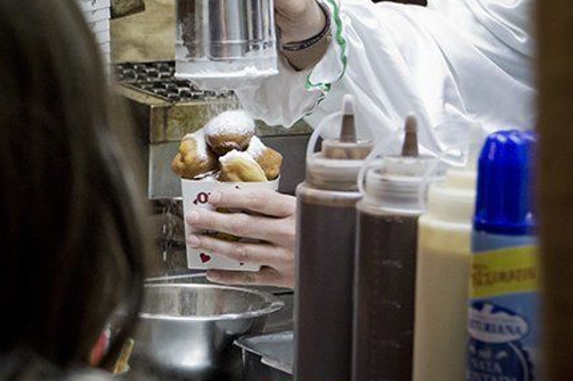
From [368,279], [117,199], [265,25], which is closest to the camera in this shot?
[117,199]

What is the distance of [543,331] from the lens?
656 mm

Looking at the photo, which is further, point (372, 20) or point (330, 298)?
point (372, 20)

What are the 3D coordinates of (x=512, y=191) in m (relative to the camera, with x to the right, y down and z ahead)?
(0.19, 0.00, 1.01)

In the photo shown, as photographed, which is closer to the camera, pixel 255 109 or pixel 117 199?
pixel 117 199

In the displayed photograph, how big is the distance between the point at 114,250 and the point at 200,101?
2166 millimetres

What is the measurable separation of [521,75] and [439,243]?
1956 millimetres

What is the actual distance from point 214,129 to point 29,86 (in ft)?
4.90

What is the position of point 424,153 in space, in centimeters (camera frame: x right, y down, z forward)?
(14, -4, 119)

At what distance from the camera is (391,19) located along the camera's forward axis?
2.76 meters

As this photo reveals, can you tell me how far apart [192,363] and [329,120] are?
17.4 inches

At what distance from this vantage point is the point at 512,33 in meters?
2.86

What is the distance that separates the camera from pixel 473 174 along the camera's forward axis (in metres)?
1.09

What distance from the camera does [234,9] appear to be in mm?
1890

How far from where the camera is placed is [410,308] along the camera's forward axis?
115cm

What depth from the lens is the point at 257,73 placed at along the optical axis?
6.44ft

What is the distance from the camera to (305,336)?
1.25 meters

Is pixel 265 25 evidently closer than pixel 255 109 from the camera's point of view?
Yes

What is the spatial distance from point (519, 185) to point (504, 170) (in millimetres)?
17

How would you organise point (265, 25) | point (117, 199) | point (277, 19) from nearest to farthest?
point (117, 199), point (265, 25), point (277, 19)

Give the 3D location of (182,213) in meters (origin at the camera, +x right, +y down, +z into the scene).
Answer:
(-0.20, 0.04, 2.31)

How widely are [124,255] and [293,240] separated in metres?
1.22

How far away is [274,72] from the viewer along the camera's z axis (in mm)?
1988
